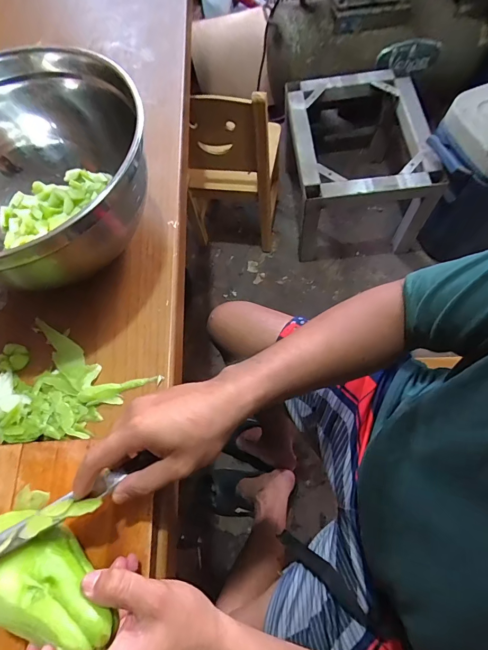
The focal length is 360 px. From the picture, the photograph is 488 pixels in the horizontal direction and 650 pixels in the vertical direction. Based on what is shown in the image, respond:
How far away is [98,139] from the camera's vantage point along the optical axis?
47.5 cm

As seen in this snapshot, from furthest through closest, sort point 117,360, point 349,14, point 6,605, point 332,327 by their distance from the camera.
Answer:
1. point 349,14
2. point 117,360
3. point 332,327
4. point 6,605

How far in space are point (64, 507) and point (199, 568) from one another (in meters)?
0.888

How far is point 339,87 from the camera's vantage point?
1.266 meters

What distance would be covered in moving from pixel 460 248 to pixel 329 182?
1.970 ft

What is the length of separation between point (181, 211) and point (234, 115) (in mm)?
504

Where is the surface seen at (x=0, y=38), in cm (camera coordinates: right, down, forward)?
(-54.7, -64.6, 81.6)

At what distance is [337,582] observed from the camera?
0.495 m

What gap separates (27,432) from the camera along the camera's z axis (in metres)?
0.403

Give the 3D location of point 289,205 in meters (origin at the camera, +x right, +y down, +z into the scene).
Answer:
(0.189, -0.499, 1.517)

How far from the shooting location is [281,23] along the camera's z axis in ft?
4.339

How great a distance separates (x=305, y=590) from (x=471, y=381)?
42.2 centimetres

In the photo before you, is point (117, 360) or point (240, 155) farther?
point (240, 155)

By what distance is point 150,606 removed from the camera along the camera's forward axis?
0.883 feet

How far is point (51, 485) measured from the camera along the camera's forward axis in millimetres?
375

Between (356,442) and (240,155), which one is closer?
(356,442)

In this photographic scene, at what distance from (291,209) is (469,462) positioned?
1362 mm

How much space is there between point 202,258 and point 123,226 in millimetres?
926

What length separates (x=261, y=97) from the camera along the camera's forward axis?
854mm

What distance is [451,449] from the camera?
0.314m

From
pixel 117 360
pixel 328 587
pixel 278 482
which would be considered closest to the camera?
pixel 117 360

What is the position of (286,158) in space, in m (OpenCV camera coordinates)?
(0.181, -0.711, 1.545)

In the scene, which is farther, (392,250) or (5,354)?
(392,250)
